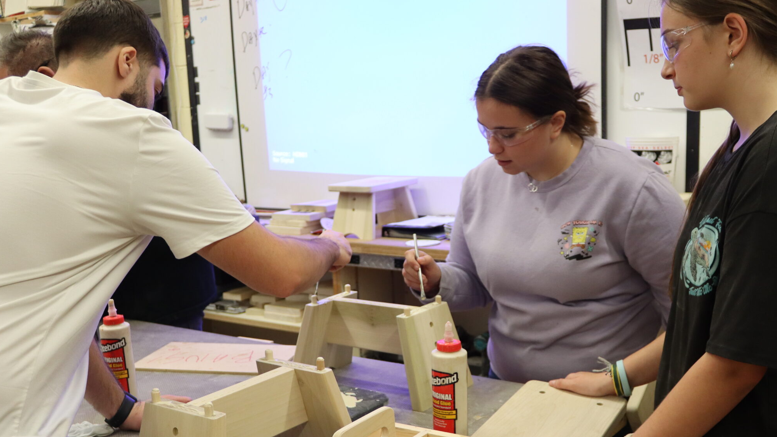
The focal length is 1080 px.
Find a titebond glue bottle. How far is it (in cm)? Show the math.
Location: (449, 384)
Edges: (448, 321), (450, 431)
Size in pixels = sqrt((450 - 448)^2 + (431 - 321)^2) = 110 px
Actual size: about 19.6 cm
Depth = focal length * actual size / size in pixels = 1080 * 19.6 / 110 = 192.4 cm
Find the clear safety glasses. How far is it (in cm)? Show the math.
Location: (512, 132)
Edges: (484, 137), (551, 117)
Size in pixels = sqrt((551 - 484)^2 + (137 - 117)^2) = 70 px
Actual size: about 15.0 cm
Depth = focal length * actual size / size in pixels = 1080 * 15.0 / 70 = 231.4 cm
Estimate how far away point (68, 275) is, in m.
1.73
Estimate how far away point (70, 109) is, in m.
1.74
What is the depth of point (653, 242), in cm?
219.8
